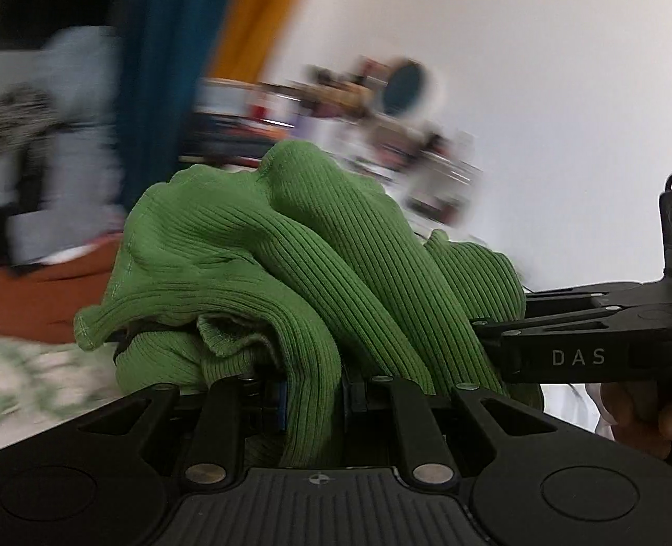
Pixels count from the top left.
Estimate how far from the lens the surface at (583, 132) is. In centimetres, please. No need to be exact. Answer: 76 centimetres
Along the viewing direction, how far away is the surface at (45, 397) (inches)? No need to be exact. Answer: 18 inches
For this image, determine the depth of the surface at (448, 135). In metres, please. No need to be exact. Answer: 0.95 metres
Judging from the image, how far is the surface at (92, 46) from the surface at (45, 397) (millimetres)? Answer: 713 millimetres
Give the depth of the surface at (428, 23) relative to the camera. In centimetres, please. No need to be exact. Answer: 89 centimetres
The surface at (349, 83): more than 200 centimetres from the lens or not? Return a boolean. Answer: false
